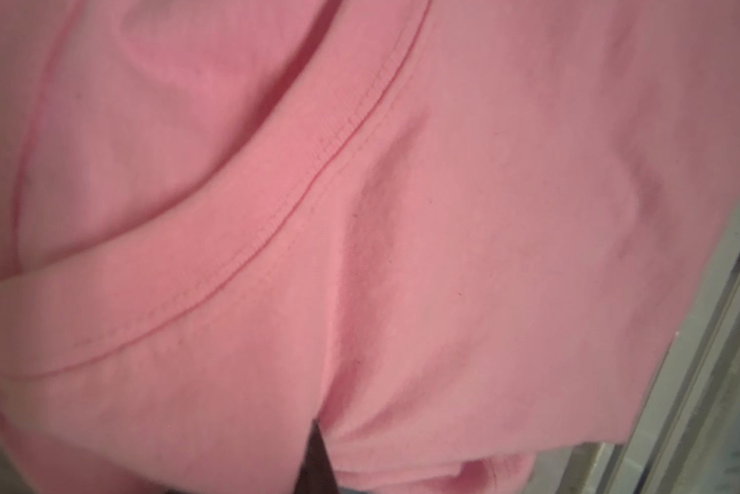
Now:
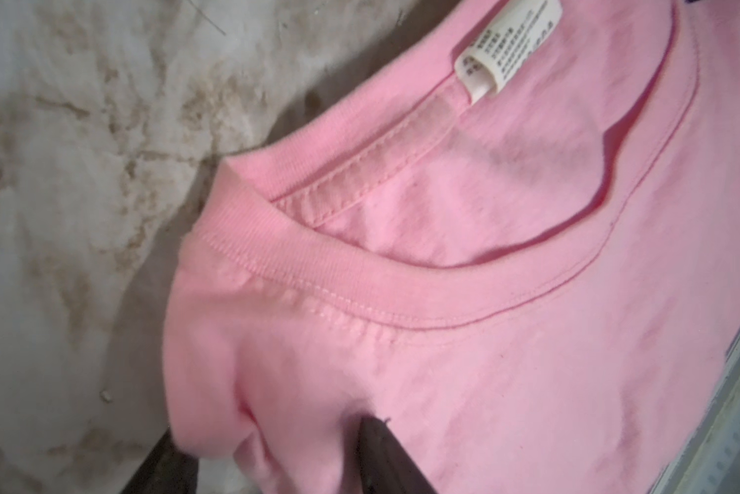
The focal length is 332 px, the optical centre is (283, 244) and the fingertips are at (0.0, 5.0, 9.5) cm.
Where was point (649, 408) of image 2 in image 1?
[664, 146]
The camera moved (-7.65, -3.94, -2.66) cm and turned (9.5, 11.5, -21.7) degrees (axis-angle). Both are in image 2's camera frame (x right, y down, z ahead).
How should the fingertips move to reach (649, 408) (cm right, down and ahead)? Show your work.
Match in image 1: (664, 146)
Lens distortion: small
With the camera's turn undone = (664, 146) rotated by (-9.5, -11.5, 21.7) degrees = (536, 324)
Parallax in x = 536 - 649 = -113 px
Pixels from centre = 536 - 283 = 253 px
Depth = (focal length * move right - pixels from centre * move ahead) / parallax = (332 * (-7.65) - 253 * (-2.66)) / (-113) = (-2539.8 - (-672.98)) / (-113) = -1866.82 / (-113) = 16.5 cm
Right of the camera: about 18.3 cm
Down from the camera: about 7.7 cm
From the fingertips = (right, down, depth) - fingertips = (18.3, 7.7, 16.5) - (0.0, 5.0, 9.5) = (18.3, 2.7, 7.0) cm
Would closing now pinch that exact spot? no
